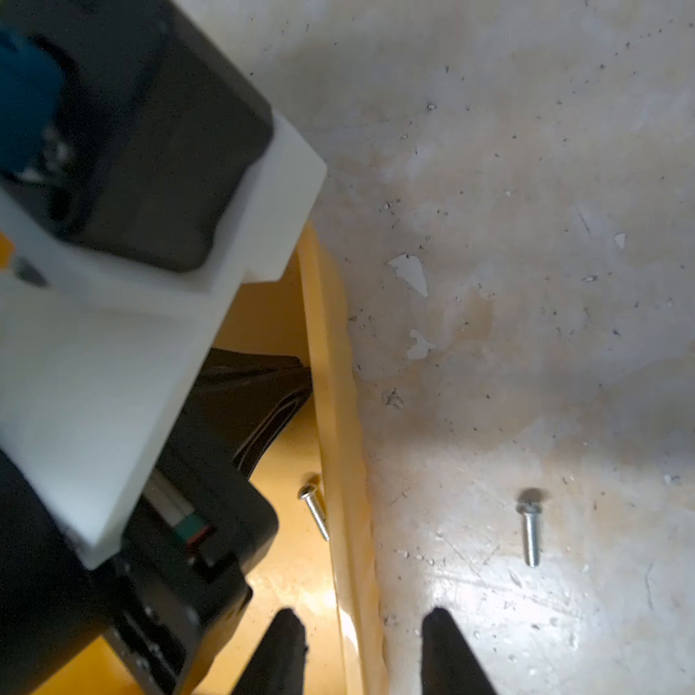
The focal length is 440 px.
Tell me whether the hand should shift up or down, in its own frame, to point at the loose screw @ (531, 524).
down
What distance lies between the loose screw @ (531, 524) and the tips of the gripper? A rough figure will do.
10 centimeters
